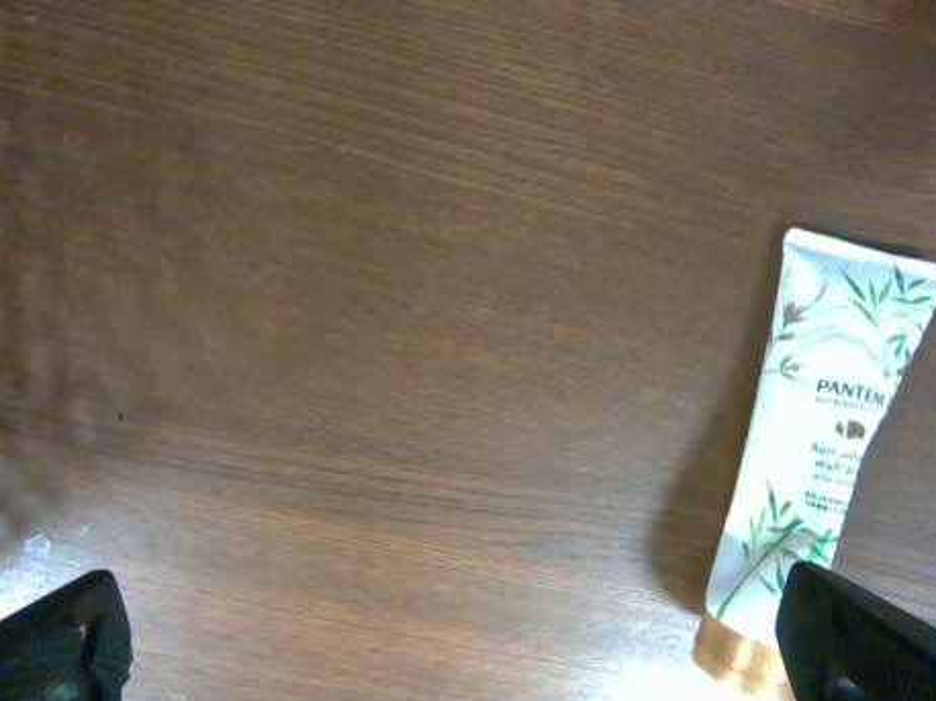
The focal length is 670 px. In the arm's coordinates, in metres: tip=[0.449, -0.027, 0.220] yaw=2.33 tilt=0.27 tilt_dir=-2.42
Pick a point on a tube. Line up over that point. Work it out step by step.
Tube: at (857, 295)
Where the gripper would land: (452, 349)
Error right in the image: about 0.182 m
Error up in the image: about 0.030 m
Image right, in the arm's axes = (cos(yaw), sin(yaw)) = (cos(2.33), sin(2.33)) = (-0.688, 0.725)
Image up, in the arm's axes = (-sin(yaw), cos(yaw)) = (-0.725, -0.688)
Move = error right * image right + error up * image up = 0.182 * (-0.688, 0.725) + 0.030 * (-0.725, -0.688) = (-0.147, 0.111) m
Target = tip + move = (0.449, -0.027) + (-0.147, 0.111) = (0.302, 0.084) m
Length of the move = sqrt((-0.147)^2 + 0.111^2) = 0.184 m
Lined up before the move (within 0.02 m)? 0.184 >= 0.02, so no
